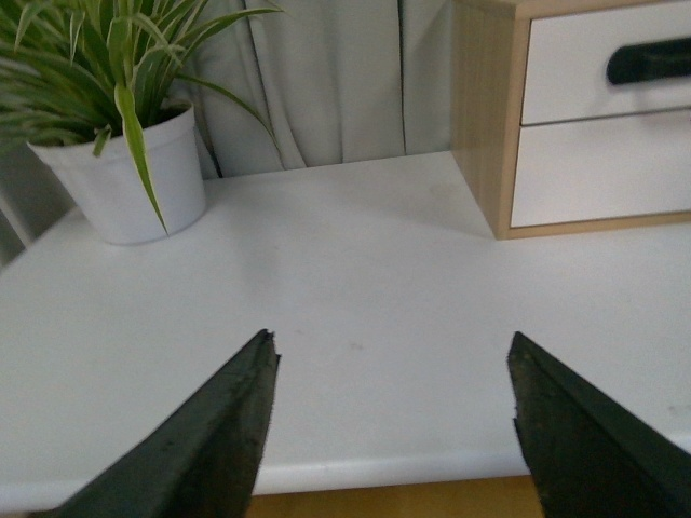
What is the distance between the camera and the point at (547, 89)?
Approx. 341 millimeters.

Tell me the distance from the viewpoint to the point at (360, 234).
Approx. 483 millimeters.

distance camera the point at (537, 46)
Approx. 324 millimeters.

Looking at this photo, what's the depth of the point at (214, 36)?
Approx. 526 millimeters.

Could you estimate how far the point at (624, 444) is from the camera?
Approx. 65 millimeters.

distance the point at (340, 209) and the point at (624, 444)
Approx. 486 millimeters.

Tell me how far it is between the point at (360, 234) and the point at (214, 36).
Approx. 308 millimeters.

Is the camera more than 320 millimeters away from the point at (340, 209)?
Yes.

